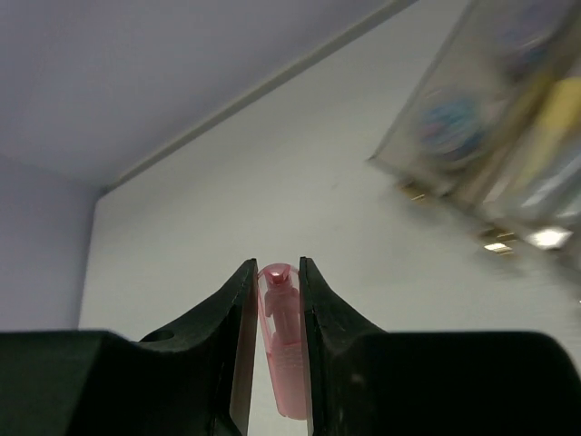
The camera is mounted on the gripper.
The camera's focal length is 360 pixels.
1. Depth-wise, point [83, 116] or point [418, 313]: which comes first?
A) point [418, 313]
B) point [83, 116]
A) point [418, 313]
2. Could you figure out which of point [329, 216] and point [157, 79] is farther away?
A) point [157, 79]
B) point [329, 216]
A) point [157, 79]
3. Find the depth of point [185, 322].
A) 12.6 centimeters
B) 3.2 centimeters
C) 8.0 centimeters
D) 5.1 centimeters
C) 8.0 centimeters
